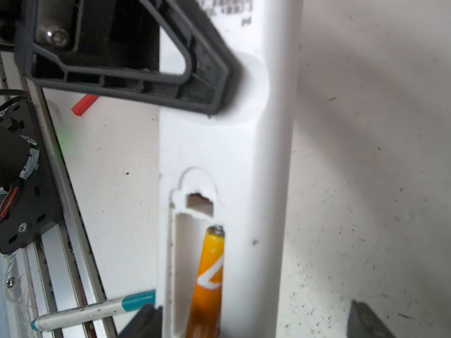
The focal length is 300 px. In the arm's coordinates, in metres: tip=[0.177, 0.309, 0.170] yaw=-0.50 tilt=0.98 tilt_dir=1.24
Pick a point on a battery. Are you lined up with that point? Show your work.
Battery: pixel (206, 289)
Going straight down, the gripper lands at: (251, 316)
Offset right in the image ≈ -0.013 m
Offset up in the image ≈ 0.008 m
Image right, in the arm's axes = (cos(yaw), sin(yaw)) = (cos(-0.50), sin(-0.50)) = (0.878, -0.479)
Image up, in the arm's axes = (-sin(yaw), cos(yaw)) = (0.479, 0.878)
Move = offset right × image right + offset up × image up = -0.013 × (0.878, -0.479) + 0.008 × (0.479, 0.878) = (-0.008, 0.013) m
Target = tip + move = (0.177, 0.309) + (-0.008, 0.013) = (0.169, 0.322) m
Length of the move = √((-0.008)² + 0.013²) = 0.015 m
Lined up (within 0.02 m)? 0.015 < 0.02, so yes
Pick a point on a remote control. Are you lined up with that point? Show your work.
Remote control: pixel (272, 145)
Going straight down, the gripper lands at: (251, 316)
Offset right in the image ≈ 0.014 m
Offset up in the image ≈ 0.041 m
Image right, in the arm's axes = (cos(yaw), sin(yaw)) = (cos(-0.50), sin(-0.50)) = (0.878, -0.479)
Image up, in the arm's axes = (-sin(yaw), cos(yaw)) = (0.479, 0.878)
Move = offset right × image right + offset up × image up = 0.014 × (0.878, -0.479) + 0.041 × (0.479, 0.878) = (0.032, 0.029) m
Target = tip + move = (0.177, 0.309) + (0.032, 0.029) = (0.209, 0.338) m
Length of the move = √(0.032² + 0.029²) = 0.043 m
Lined up (within 0.02 m)? 0.043 ≥ 0.02, so no
